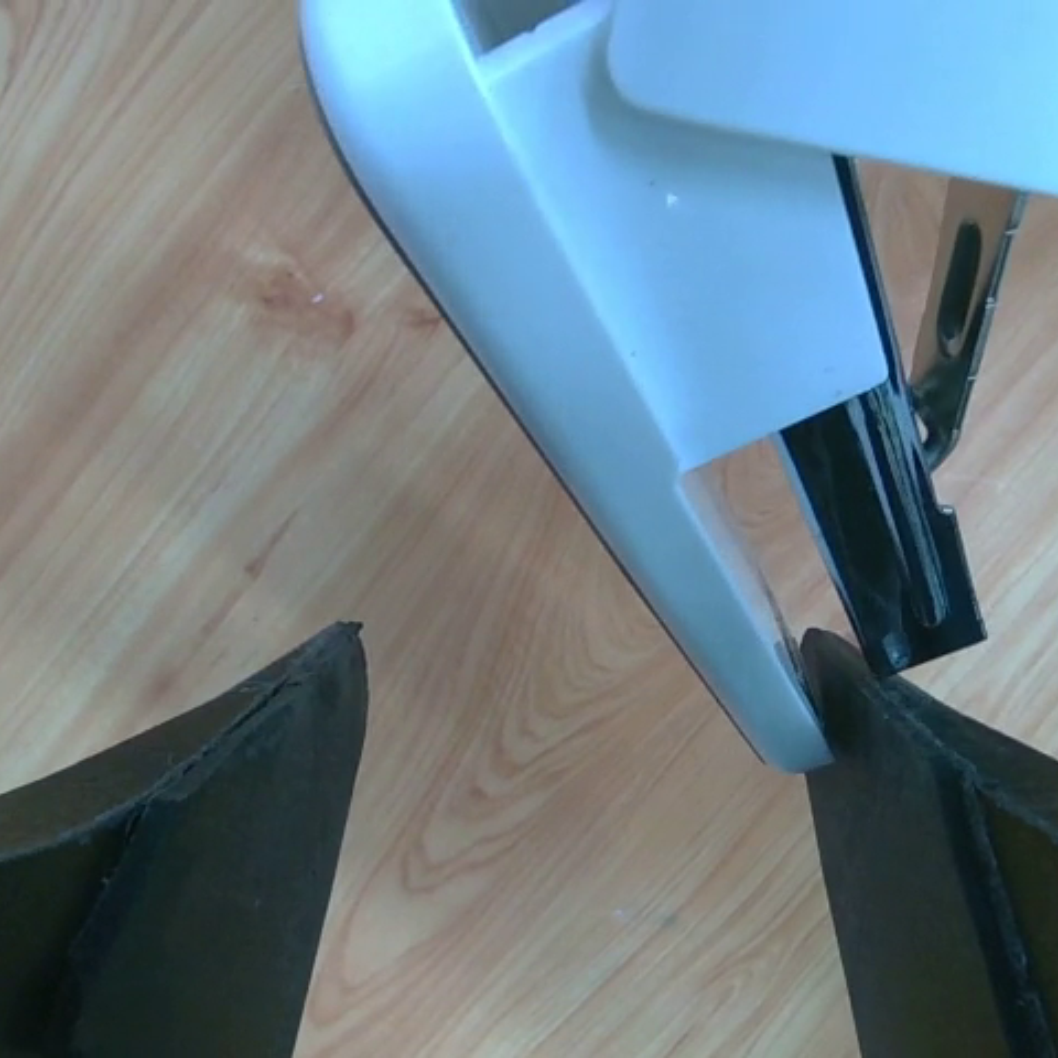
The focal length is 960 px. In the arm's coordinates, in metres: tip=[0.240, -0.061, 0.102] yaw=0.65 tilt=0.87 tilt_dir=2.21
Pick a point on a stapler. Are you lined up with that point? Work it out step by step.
Stapler: pixel (629, 289)
Spot straight below the gripper: (575, 597)
Gap right in the image ≈ 0.003 m
Gap up in the image ≈ 0.037 m
Image right, in the arm's axes = (cos(yaw), sin(yaw)) = (cos(0.65), sin(0.65)) = (0.796, 0.605)
Image up, in the arm's axes = (-sin(yaw), cos(yaw)) = (-0.605, 0.796)
Move = gap right × image right + gap up × image up = 0.003 × (0.796, 0.605) + 0.037 × (-0.605, 0.796) = (-0.020, 0.031) m
Goal = tip + move = (0.240, -0.061) + (-0.020, 0.031) = (0.220, -0.030) m
Length of the move = √((-0.020)² + 0.031²) = 0.037 m
Lined up (within 0.02 m)? 0.037 ≥ 0.02, so no
